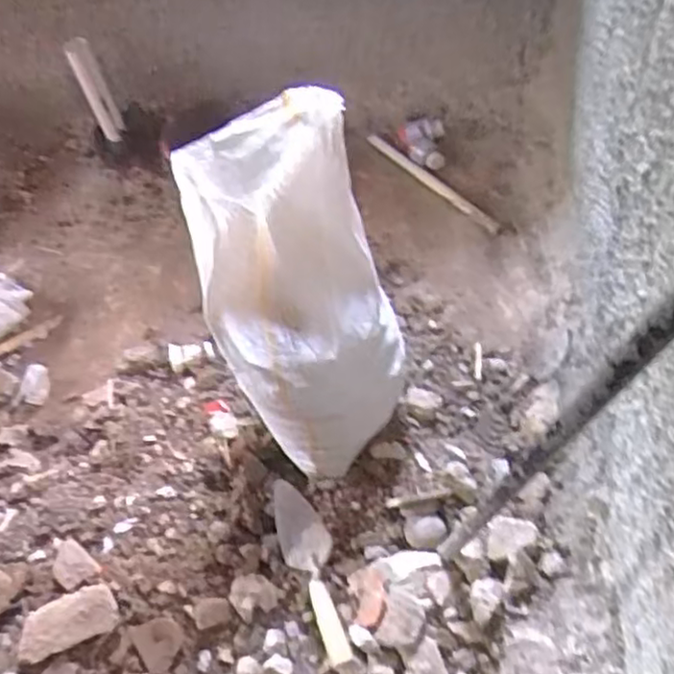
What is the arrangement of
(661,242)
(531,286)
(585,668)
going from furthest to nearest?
(531,286) → (585,668) → (661,242)

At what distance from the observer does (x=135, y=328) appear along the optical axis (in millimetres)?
1457

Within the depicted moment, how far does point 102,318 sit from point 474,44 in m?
0.982

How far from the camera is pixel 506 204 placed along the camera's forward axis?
141.9 centimetres

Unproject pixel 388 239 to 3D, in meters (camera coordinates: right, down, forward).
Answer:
(0.110, -0.208, 1.450)

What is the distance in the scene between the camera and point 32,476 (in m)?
1.232

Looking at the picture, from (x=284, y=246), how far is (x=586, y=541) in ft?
2.143

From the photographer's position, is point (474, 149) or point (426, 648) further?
point (474, 149)

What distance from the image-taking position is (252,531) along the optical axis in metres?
1.148

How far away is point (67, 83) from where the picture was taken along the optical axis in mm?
1568

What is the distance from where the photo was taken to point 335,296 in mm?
1008

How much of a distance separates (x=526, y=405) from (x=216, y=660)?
0.644 meters

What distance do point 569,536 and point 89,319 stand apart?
107.0 cm

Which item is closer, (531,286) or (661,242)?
(661,242)

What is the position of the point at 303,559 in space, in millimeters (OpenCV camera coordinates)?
(-53, 356, 1087)

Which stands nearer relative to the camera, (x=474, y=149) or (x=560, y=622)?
(x=560, y=622)

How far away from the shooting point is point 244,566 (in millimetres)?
1110

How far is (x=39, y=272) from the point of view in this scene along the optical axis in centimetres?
158.2

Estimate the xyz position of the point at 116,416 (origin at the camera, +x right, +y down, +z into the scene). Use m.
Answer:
(-0.415, 0.149, 1.278)

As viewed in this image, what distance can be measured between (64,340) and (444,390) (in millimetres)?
820

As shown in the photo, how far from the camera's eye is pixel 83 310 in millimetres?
1514

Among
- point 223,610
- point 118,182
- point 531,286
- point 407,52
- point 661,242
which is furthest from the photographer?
point 118,182

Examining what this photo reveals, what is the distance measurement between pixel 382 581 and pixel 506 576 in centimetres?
18.8
